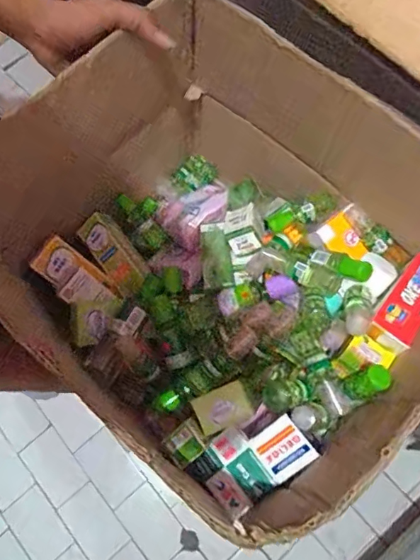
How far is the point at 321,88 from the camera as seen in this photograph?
379mm

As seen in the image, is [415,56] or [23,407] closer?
[415,56]

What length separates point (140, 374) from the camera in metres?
0.463

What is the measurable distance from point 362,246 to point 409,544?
30.85 inches

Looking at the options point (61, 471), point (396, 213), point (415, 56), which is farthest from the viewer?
point (61, 471)

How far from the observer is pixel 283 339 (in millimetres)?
408

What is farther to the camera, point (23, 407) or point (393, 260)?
point (23, 407)

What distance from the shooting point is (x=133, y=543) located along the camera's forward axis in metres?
0.977

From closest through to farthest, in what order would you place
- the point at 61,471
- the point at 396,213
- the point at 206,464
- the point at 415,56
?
the point at 415,56 < the point at 206,464 < the point at 396,213 < the point at 61,471

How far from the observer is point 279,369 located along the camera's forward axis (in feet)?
1.328

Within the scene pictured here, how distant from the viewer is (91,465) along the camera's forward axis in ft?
3.324

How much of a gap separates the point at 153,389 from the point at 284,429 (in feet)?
0.459

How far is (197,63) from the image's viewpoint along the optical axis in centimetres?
46.9

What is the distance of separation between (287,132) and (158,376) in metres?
0.272

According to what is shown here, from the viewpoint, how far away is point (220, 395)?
368mm

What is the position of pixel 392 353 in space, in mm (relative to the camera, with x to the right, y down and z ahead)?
(154, 62, 415)

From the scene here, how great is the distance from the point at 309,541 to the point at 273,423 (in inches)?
29.81

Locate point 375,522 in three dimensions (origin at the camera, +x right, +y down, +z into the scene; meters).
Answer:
(0.337, 0.498, 1.007)

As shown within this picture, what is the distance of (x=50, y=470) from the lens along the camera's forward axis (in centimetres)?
101.0

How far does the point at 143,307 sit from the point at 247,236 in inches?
4.98

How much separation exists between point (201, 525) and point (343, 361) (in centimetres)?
75.6

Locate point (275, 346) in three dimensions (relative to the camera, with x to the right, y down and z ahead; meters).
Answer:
(0.055, 0.057, 0.409)

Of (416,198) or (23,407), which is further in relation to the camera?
(23,407)
